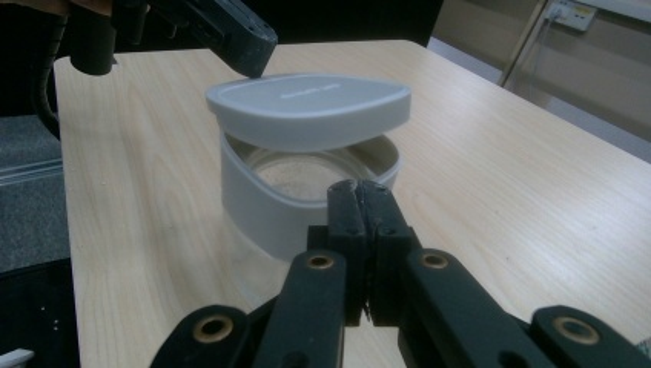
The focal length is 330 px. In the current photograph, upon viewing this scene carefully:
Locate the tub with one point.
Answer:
[269, 207]

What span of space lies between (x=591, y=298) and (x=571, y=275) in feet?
0.062

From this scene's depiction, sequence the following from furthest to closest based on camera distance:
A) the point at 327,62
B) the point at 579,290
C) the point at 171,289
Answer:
the point at 327,62 → the point at 579,290 → the point at 171,289

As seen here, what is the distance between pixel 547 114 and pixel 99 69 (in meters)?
0.547

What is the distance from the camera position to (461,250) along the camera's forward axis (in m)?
0.254

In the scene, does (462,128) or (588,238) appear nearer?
(588,238)

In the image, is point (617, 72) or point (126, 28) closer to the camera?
point (126, 28)

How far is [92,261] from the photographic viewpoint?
20.4 cm

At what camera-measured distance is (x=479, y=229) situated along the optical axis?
27.5 cm

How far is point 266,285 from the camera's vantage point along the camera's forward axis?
0.208 meters

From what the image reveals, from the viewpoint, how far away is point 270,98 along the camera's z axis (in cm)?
14.8

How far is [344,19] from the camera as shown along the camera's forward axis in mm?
1127

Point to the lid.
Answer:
[307, 105]

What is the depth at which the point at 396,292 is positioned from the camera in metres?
0.075

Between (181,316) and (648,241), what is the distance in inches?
15.16

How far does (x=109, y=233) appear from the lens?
221 millimetres

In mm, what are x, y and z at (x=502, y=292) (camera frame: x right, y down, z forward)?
(123, 75, 229)

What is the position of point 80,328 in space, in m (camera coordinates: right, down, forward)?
(-0.128, 0.076, 0.173)

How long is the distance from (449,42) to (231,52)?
1.856 meters
